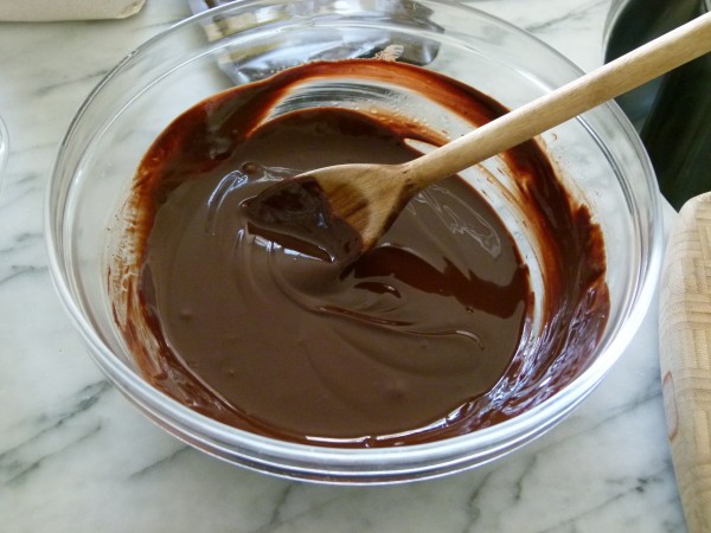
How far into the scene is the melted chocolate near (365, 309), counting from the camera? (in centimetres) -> 46.9 centimeters.
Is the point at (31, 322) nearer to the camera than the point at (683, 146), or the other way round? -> The point at (31, 322).
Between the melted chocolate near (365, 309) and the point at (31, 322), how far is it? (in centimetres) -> 12.4 centimeters.
